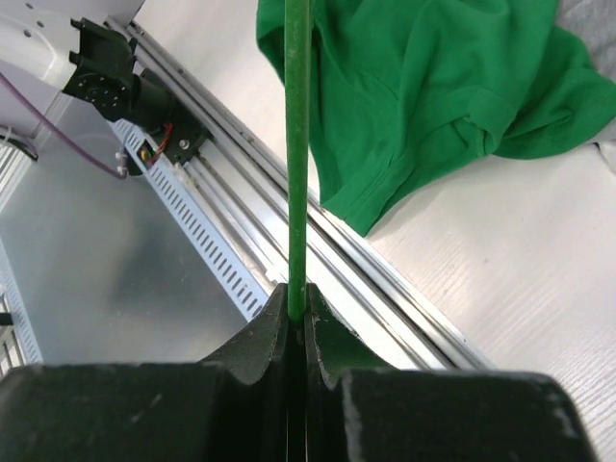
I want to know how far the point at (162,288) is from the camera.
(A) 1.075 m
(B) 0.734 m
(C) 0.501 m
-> (C)
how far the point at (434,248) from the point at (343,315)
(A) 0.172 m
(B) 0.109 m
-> (B)
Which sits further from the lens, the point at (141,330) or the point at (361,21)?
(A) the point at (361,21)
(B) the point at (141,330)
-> (B)
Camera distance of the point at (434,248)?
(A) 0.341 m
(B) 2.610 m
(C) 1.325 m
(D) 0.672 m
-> (A)
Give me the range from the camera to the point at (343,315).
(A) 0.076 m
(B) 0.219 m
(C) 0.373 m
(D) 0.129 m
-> (C)
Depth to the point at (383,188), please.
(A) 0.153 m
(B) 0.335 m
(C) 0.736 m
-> (B)
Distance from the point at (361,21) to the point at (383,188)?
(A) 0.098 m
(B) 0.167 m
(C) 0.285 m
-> (B)
